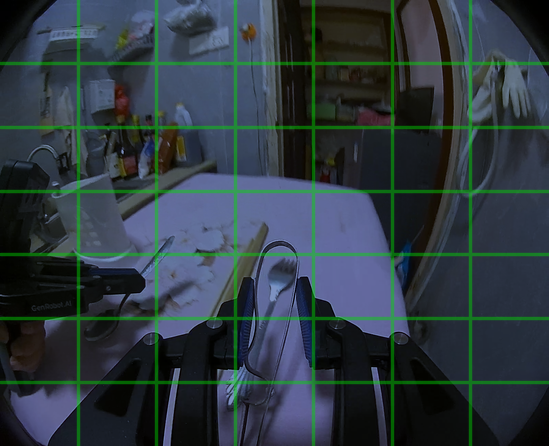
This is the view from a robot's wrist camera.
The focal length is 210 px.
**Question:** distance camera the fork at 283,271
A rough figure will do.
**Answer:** 9 inches

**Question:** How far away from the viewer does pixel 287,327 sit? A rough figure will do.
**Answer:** 7 inches

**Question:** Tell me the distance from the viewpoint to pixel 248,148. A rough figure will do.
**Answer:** 29 inches

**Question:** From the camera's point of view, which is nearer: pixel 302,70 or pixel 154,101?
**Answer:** Pixel 154,101

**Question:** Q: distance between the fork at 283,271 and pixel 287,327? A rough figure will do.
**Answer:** 3 inches

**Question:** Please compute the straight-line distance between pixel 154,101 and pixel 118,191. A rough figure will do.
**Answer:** 17 inches

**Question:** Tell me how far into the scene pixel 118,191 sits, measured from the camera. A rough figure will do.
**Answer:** 25 inches

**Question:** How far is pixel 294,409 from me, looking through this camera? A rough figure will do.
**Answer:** 4 inches

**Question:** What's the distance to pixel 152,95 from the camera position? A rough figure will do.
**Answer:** 27 inches

